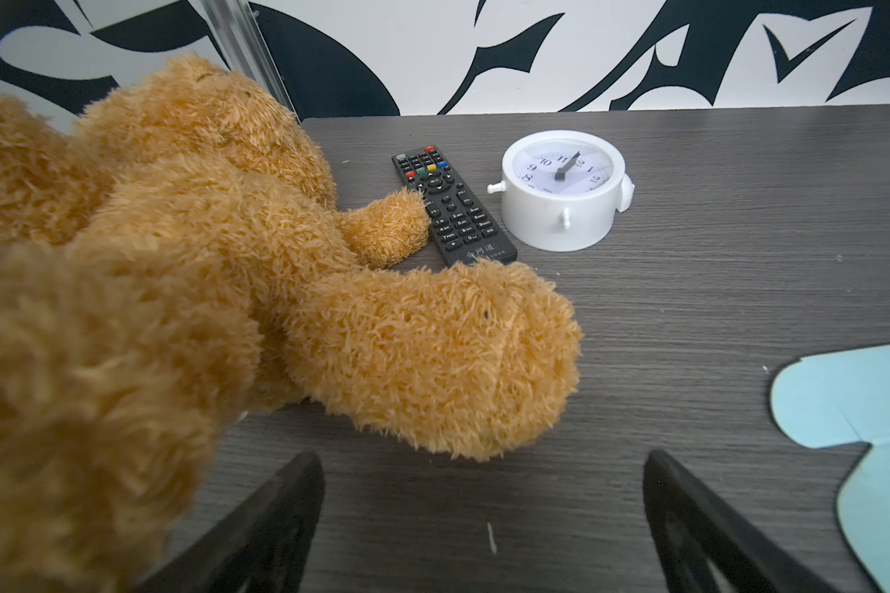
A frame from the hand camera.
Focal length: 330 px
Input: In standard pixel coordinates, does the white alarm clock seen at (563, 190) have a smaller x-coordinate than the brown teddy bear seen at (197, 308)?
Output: no
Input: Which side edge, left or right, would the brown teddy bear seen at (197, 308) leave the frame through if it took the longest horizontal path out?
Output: right
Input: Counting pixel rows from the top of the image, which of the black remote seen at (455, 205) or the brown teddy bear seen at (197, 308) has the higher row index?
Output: the brown teddy bear
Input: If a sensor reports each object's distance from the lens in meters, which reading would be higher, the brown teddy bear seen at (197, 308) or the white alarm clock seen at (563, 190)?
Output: the white alarm clock
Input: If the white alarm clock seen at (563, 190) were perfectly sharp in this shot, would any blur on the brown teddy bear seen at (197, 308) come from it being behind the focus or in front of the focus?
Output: in front of the focus
